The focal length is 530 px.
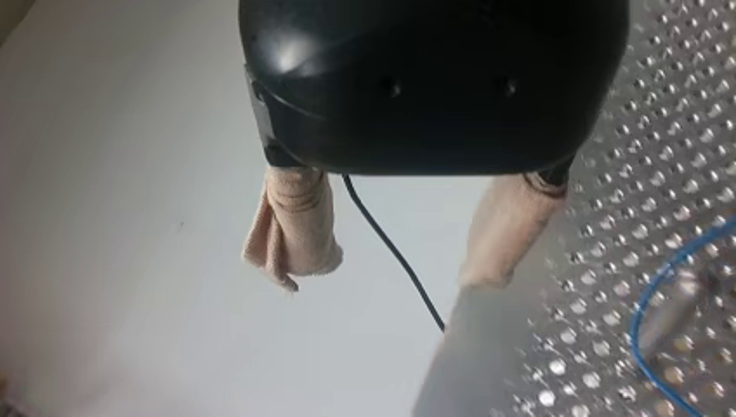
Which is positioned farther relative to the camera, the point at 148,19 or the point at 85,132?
the point at 148,19

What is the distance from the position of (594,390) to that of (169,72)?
5.198 ft

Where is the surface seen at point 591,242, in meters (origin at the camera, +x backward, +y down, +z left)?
(-0.349, 0.012, -0.143)

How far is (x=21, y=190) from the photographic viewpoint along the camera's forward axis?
1600 millimetres

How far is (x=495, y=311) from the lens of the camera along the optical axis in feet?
1.15

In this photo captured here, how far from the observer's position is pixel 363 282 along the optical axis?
1171 millimetres

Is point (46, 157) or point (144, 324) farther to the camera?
point (46, 157)

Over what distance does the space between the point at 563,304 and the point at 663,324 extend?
5.7 cm

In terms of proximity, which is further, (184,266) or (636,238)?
(184,266)

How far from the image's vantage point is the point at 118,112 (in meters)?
1.60

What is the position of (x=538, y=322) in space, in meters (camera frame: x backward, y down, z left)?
(-0.339, 0.062, -0.106)

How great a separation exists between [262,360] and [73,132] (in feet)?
3.29

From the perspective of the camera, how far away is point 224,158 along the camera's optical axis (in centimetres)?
140.0

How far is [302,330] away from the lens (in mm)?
1168

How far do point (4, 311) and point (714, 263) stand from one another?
5.414 feet

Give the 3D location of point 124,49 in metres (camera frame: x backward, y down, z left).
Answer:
(-1.702, -0.563, 0.803)

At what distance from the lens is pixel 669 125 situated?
0.36 metres

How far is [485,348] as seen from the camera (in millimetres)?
342

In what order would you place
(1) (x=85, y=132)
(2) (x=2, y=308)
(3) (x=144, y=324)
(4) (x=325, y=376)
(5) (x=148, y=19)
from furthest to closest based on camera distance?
(5) (x=148, y=19) → (1) (x=85, y=132) → (2) (x=2, y=308) → (3) (x=144, y=324) → (4) (x=325, y=376)

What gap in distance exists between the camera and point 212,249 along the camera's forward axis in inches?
51.36

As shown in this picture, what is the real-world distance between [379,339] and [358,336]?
4.7 centimetres

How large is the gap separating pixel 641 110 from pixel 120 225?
4.470 ft

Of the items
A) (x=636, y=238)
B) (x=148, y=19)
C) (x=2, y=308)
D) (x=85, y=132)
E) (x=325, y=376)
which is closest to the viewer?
(x=636, y=238)
